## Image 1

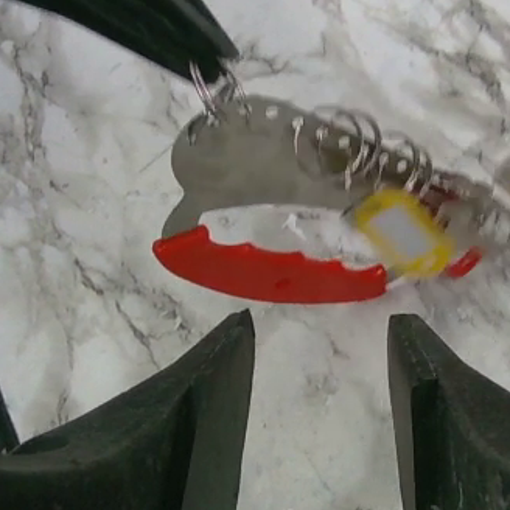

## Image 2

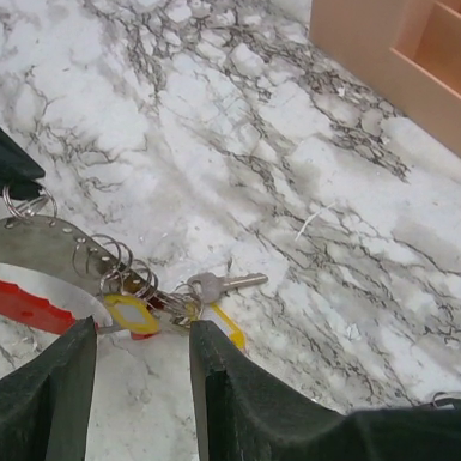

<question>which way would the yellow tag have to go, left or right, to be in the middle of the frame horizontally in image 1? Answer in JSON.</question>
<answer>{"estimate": "left"}</answer>
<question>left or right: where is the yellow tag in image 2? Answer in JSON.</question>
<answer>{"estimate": "left"}</answer>
